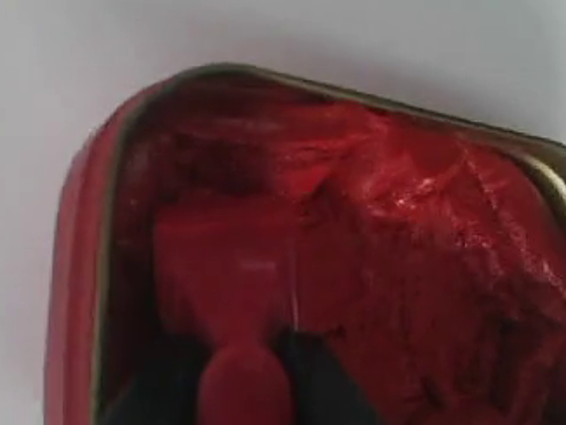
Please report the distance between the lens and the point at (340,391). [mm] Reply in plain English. Depth: 99 mm.
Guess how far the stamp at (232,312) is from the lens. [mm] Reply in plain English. Roughly 110 mm.
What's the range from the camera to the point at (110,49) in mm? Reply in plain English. Roughly 193 mm.
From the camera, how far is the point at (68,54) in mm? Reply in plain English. 190 mm or so.
